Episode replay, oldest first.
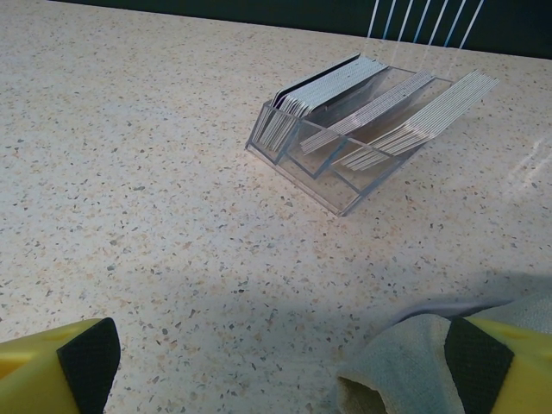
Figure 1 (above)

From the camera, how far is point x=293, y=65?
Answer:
34.6 cm
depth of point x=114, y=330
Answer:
9.2 cm
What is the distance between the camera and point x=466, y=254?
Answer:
20.9 cm
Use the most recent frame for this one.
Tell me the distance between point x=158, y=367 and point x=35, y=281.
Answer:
8.6 cm
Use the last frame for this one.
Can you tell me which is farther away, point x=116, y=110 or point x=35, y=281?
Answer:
point x=116, y=110
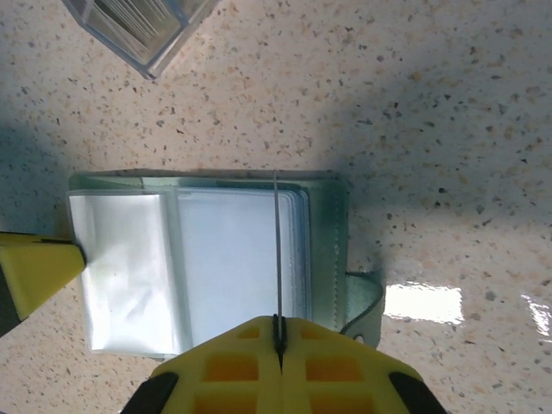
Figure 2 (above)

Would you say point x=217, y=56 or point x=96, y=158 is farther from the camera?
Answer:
point x=96, y=158
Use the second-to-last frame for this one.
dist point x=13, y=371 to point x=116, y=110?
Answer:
25.2 cm
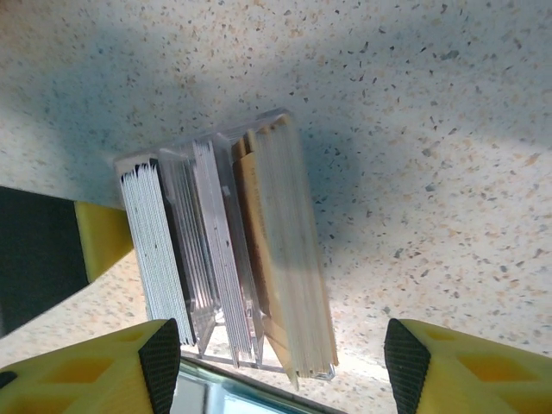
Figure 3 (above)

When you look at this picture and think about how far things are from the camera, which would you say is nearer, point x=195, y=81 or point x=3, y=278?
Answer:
point x=3, y=278
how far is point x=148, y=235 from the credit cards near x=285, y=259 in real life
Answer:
7.2 cm
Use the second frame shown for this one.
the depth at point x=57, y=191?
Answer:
20.2 cm
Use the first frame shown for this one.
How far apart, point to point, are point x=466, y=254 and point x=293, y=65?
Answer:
24.5 cm
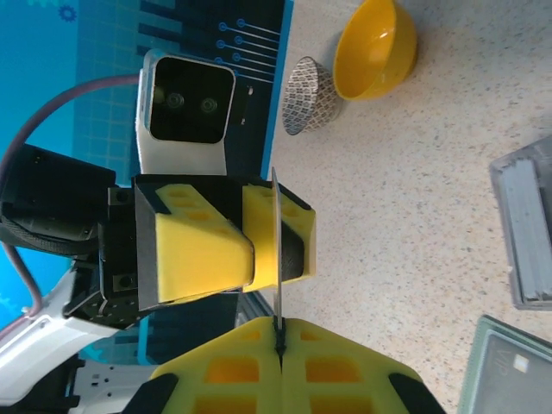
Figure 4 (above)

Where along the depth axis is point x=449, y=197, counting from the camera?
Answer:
32.5 cm
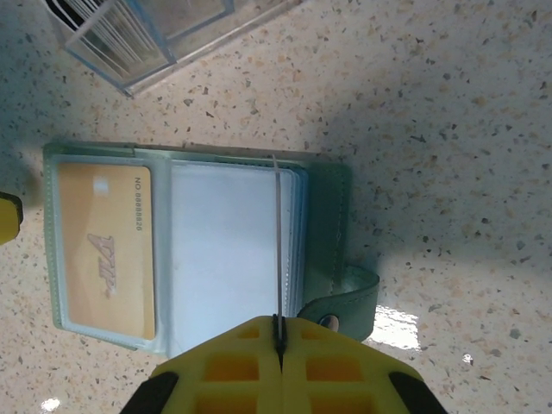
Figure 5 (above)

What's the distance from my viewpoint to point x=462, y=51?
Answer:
11.5 cm
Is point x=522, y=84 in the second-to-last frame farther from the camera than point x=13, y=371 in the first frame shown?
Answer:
yes
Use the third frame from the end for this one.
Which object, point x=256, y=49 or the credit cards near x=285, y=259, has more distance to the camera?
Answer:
point x=256, y=49
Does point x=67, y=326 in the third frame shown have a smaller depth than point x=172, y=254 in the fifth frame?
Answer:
no
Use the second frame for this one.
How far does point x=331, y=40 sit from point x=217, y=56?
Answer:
4.9 cm
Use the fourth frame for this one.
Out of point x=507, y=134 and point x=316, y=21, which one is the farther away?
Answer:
point x=316, y=21
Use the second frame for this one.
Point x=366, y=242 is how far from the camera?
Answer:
13.9 cm
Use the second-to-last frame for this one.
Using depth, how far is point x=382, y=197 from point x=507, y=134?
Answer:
15.6 cm
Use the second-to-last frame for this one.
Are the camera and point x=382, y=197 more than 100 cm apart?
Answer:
no
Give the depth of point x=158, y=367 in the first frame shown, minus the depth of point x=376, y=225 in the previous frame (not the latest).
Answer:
-26.2 cm
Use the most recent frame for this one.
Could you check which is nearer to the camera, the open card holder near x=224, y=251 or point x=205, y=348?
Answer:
point x=205, y=348
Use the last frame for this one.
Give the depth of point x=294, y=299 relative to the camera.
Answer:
14.5 cm
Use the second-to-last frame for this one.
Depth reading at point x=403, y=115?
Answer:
39.1 cm
